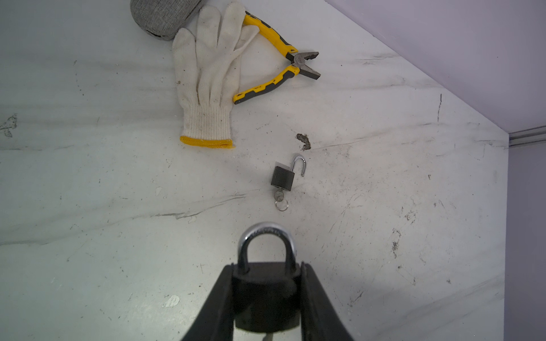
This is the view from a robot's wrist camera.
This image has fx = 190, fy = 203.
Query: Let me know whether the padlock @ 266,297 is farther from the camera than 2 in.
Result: Yes
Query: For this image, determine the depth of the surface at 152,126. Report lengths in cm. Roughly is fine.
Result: About 25 cm from the camera.
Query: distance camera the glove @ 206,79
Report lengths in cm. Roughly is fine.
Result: Depth: 27 cm.
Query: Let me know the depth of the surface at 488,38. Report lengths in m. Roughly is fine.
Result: The camera is 0.37 m from the surface at 488,38.
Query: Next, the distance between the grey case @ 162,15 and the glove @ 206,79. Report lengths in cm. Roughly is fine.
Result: My estimate is 9 cm.
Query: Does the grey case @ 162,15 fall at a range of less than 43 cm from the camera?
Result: Yes
